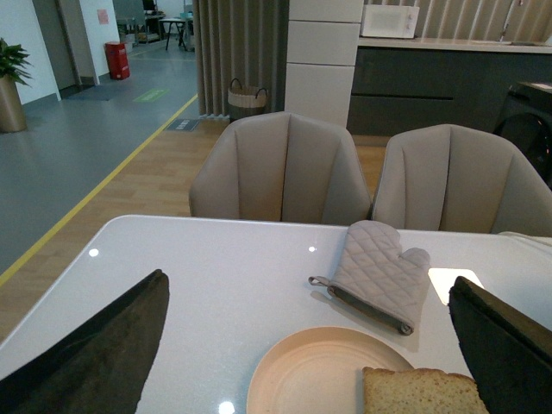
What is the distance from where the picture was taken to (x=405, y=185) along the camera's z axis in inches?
34.40

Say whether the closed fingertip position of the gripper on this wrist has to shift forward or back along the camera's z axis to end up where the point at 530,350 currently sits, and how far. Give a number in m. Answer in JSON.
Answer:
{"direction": "back", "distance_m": 0.030}

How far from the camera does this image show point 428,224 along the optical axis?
2.977ft

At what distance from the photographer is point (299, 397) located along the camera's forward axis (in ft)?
1.374

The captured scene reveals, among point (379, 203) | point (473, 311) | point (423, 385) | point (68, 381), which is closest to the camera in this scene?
point (68, 381)

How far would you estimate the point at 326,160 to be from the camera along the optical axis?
876 mm

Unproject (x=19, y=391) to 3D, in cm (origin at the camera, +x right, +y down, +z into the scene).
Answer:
(-4.3, 3.0, 5.8)

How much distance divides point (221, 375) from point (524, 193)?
0.825m

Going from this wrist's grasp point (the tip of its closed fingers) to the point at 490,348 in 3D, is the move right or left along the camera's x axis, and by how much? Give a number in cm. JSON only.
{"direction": "right", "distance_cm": 4.3}

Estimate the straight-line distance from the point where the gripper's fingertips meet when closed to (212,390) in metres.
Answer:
0.396

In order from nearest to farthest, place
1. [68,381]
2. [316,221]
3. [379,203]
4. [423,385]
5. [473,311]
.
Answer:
[68,381]
[473,311]
[423,385]
[379,203]
[316,221]

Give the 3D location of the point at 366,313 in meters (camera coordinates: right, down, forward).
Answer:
(0.143, 0.160, 0.539)

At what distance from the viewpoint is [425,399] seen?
0.405m

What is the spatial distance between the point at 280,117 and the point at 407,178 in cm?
35.6

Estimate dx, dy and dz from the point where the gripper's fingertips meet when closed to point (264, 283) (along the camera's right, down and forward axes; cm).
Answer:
(-2.9, 10.5, 50.7)

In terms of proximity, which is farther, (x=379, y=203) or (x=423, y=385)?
(x=379, y=203)

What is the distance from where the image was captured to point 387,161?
2.852 ft

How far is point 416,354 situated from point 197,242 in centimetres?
45.2

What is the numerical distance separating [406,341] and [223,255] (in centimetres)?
36.0

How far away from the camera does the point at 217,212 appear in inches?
35.33

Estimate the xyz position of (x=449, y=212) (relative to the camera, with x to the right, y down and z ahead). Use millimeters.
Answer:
(459, 2, 903)

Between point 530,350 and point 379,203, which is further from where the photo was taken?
point 379,203

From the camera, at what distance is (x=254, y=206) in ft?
3.084

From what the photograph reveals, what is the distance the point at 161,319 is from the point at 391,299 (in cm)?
49.3

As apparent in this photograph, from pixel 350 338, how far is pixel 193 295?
266 millimetres

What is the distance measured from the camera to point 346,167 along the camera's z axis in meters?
0.855

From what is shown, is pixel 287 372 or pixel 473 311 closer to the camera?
pixel 473 311
